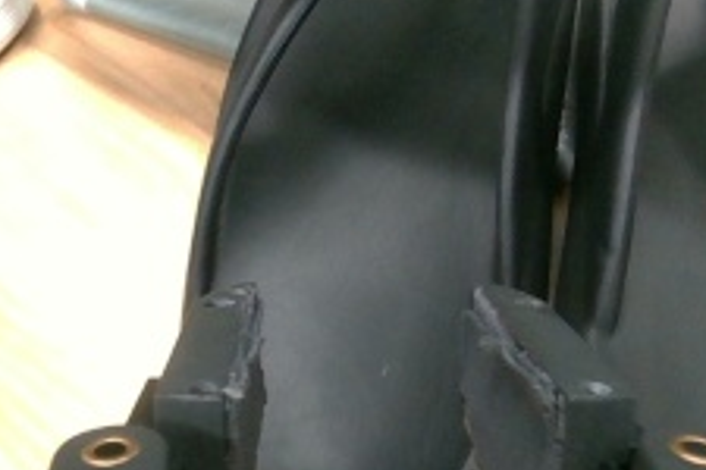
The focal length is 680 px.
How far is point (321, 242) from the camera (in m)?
0.19
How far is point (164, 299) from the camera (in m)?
0.23
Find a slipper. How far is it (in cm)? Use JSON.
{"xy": [381, 177], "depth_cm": 19.3}
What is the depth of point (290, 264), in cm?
18.8
